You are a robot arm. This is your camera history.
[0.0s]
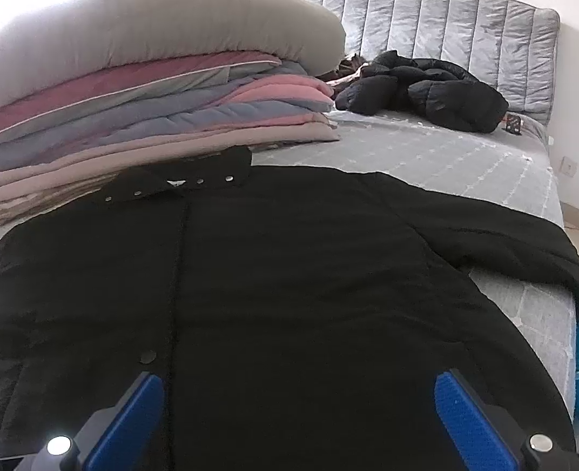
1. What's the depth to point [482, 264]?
342 mm
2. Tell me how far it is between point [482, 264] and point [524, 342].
129 mm
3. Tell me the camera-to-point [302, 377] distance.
224 mm
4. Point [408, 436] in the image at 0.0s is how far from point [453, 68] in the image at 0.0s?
1244 mm
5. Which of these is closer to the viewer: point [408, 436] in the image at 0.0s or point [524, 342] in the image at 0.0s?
Point [408, 436] in the image at 0.0s
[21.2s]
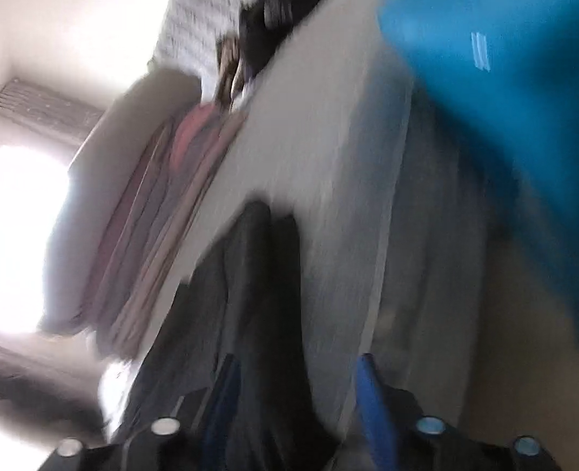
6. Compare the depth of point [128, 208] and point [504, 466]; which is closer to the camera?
Point [504, 466]
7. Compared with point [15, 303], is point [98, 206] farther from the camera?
No
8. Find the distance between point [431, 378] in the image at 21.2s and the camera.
255 mm
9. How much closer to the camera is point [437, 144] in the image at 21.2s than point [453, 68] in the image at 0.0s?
664 mm
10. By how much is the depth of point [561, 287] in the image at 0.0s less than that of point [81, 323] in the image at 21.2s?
623 mm
